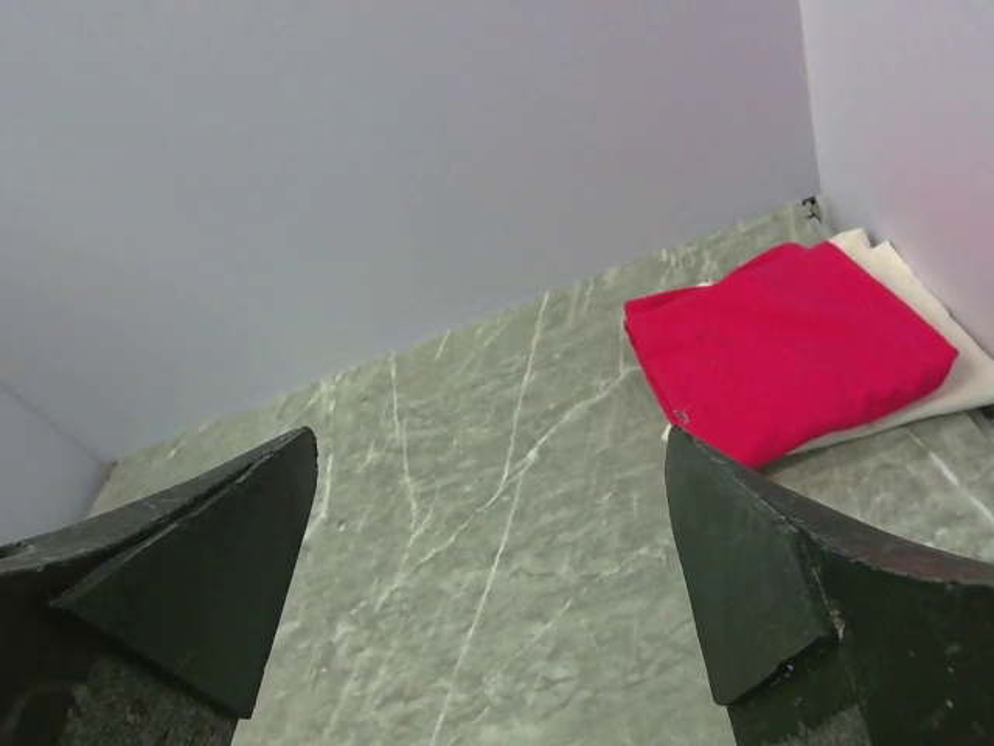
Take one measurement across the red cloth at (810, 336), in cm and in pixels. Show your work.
Physical size ≈ 21.9 cm
Edge pixels: (657, 398), (900, 300)
Size in the image = √((900 - 657)² + (398 - 300)²) = 262 px
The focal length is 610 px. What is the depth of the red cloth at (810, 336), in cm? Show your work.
Distance = focal length · physical size / size in the image = 610 · 21.9 / 262 = 51.0 cm
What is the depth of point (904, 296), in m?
0.558
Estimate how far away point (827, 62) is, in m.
0.600
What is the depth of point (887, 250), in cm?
59.8
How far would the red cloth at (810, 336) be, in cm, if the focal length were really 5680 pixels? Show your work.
Distance = focal length · physical size / size in the image = 5680 · 21.9 / 262 = 474.8 cm
